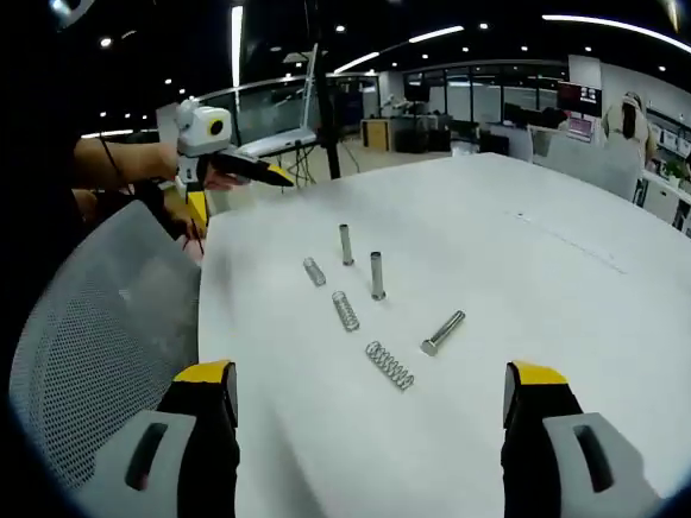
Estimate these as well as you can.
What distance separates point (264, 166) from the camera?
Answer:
Roughly 13.9 inches from the viewpoint.
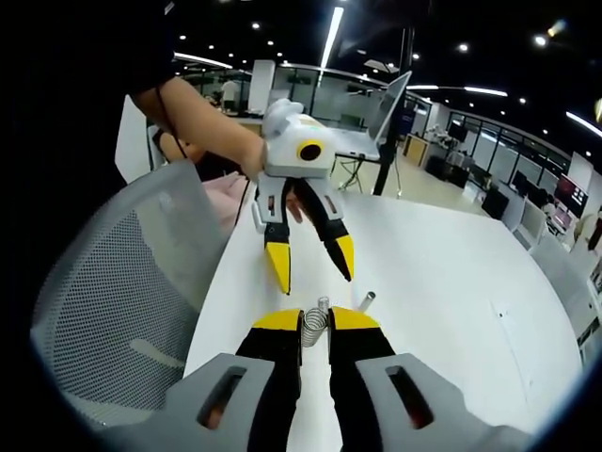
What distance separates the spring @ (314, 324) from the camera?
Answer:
Roughly 4.5 inches from the viewpoint.
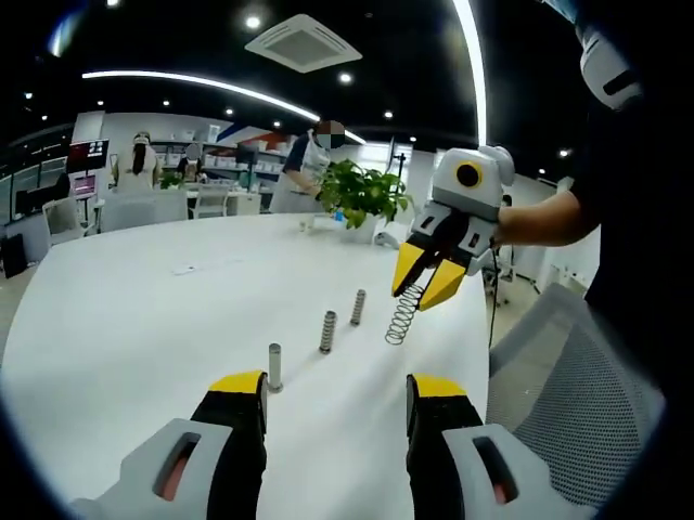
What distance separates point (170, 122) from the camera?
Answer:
Roughly 121.9 inches from the viewpoint.
